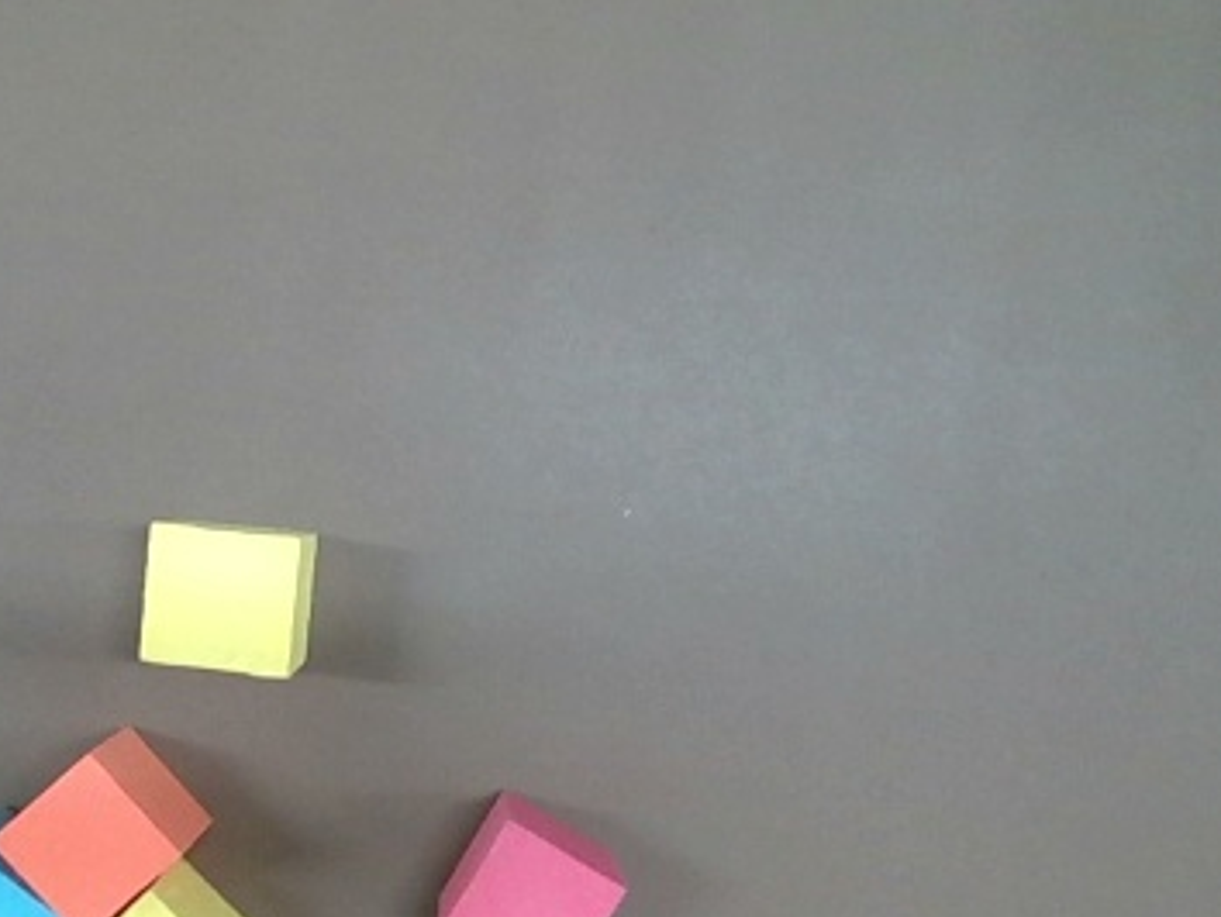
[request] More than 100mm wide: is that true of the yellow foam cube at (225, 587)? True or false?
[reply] false
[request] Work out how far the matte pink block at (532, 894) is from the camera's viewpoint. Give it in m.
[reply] The matte pink block at (532, 894) appears at a camera distance of 0.559m.
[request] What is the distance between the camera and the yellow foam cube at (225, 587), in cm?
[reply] The yellow foam cube at (225, 587) has a depth from the camera of 54.9cm.
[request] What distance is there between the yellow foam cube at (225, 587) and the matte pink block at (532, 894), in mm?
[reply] The vector from the yellow foam cube at (225, 587) to the matte pink block at (532, 894) has a length of 180mm.
